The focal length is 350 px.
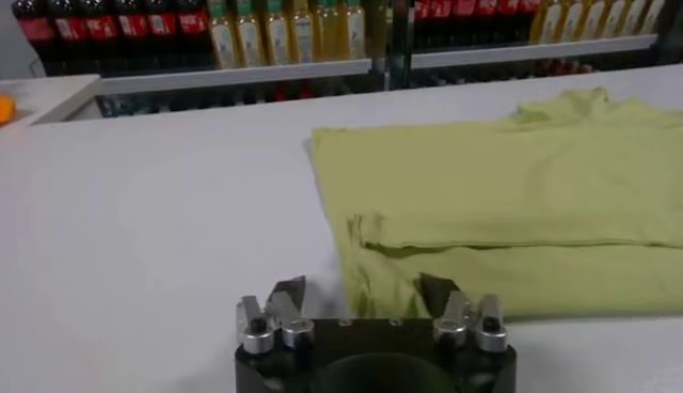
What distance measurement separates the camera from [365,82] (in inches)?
42.79

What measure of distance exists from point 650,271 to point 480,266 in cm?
11.7

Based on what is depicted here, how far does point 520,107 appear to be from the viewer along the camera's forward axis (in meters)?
0.480

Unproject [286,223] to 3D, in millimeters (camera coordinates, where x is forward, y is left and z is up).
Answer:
(295, 49, -20)

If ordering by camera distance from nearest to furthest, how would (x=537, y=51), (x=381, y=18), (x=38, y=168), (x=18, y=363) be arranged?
(x=18, y=363), (x=38, y=168), (x=381, y=18), (x=537, y=51)

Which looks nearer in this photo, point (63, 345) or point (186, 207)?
point (63, 345)

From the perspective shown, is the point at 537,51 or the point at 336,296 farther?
the point at 537,51

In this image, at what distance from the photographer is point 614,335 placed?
0.678 ft

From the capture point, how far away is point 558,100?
0.503 m

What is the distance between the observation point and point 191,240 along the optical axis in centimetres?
27.8

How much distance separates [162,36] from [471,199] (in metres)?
0.906

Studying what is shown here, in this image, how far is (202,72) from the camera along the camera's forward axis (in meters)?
0.925

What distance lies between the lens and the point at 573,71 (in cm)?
129.3

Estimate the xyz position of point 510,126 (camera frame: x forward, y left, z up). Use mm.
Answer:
(441, -210, 92)

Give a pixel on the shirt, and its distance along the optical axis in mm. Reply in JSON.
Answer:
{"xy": [512, 182], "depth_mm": 341}

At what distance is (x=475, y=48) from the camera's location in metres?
1.057

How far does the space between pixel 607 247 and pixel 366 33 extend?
35.17 inches

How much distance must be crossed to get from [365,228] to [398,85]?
786mm
